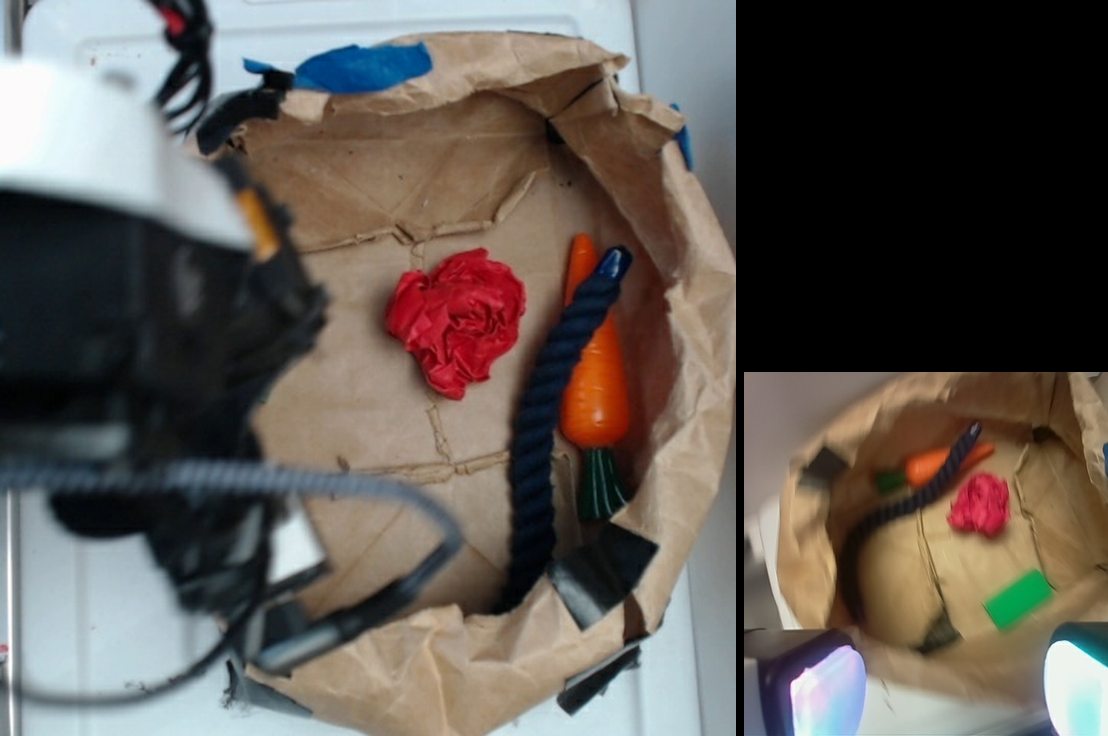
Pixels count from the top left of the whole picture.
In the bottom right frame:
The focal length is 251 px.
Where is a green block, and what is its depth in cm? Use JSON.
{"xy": [1019, 599], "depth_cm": 23.0}
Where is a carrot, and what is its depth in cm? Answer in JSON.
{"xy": [932, 463], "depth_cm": 24.6}
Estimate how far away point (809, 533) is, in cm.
16.1
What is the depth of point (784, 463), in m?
0.25
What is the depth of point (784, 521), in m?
0.16
